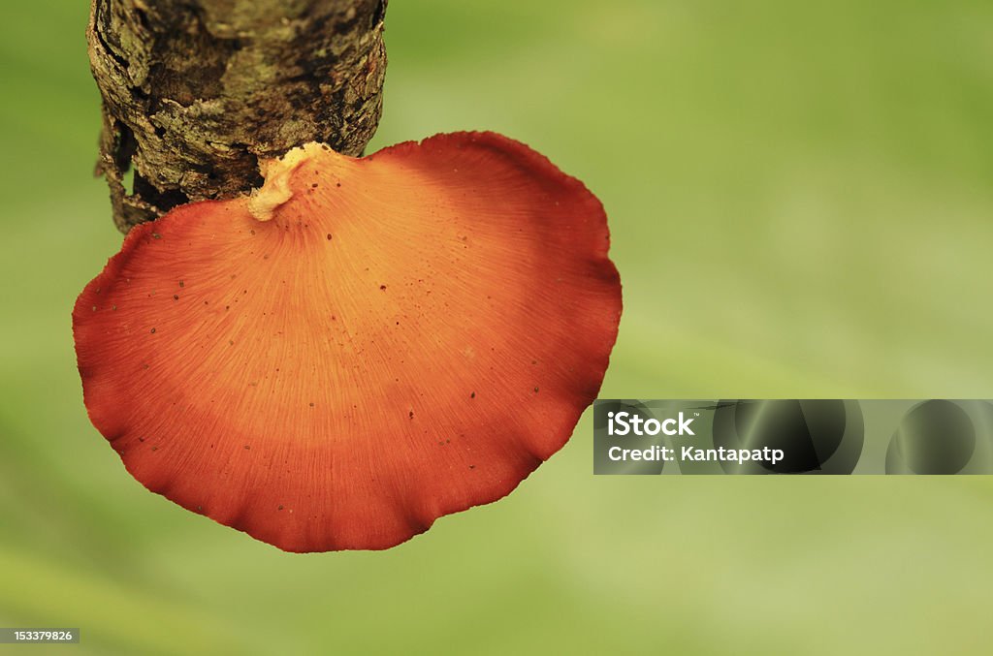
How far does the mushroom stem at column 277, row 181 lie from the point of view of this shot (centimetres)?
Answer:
12cm
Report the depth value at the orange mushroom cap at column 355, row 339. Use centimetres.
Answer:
12cm
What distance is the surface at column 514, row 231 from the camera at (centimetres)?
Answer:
12cm
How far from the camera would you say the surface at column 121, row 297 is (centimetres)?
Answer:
12cm
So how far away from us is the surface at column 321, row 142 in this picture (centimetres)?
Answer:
12cm
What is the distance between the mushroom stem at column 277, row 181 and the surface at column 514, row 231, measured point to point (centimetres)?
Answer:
3cm
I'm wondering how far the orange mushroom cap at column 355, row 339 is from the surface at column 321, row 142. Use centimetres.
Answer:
2cm
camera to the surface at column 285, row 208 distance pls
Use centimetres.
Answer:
12cm
